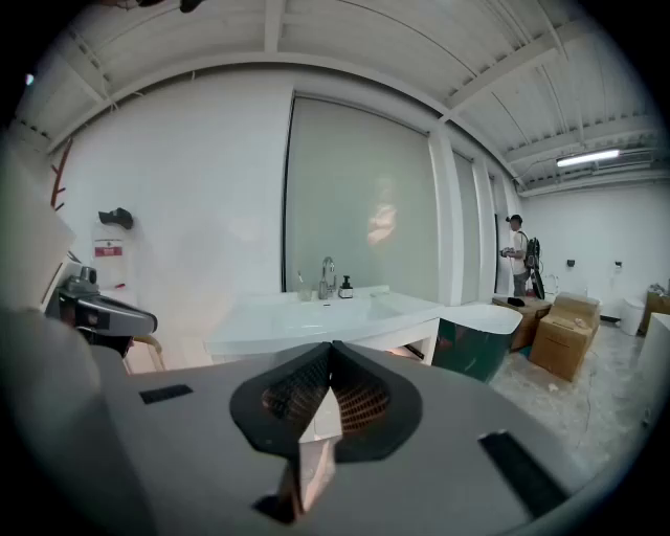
From this vantage point, how far off is the faucet at pixel <322, 289>?
Answer:
0.93 metres
From this vantage point, how far off is pixel <335, 213>?
Answer:
1.18 metres
From this vantage point, how far off is pixel <426, 173>?
Answer:
1.51 metres
From this vantage point, how far off is pixel <407, 270>?
Answer:
1.40 metres
From this vantage point, how far off is pixel <268, 316>?
Answer:
0.70 metres
From this vantage point, how far off is pixel <450, 180>?
Answer:
1.40 metres
For this image, determine the depth of pixel <328, 137>.
Answer:
1.16 metres
